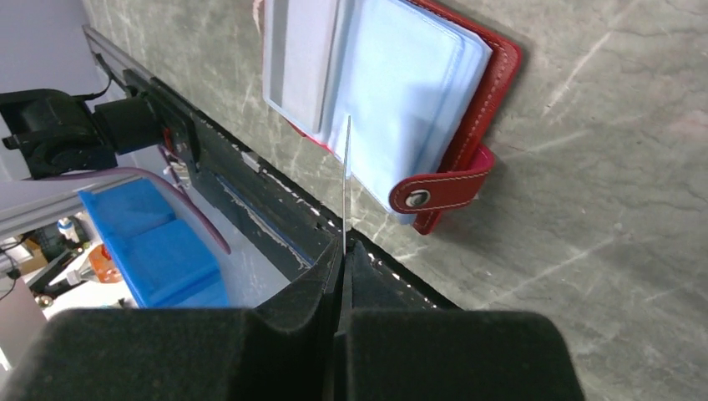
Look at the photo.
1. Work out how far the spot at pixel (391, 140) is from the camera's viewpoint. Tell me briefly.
Around 0.179 metres.
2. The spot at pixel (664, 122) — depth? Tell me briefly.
Roughly 0.106 metres from the viewpoint.
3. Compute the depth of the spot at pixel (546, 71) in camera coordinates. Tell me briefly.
0.124 metres or so.
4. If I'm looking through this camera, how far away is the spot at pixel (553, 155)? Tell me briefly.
I'd estimate 0.134 metres.
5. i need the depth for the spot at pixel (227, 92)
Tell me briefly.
Depth: 0.309 metres.
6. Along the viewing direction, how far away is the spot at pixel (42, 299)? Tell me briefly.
Close to 1.161 metres.
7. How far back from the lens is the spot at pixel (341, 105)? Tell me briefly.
0.198 metres from the camera.
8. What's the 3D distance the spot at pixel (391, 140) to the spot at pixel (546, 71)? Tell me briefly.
Straight line: 0.075 metres.
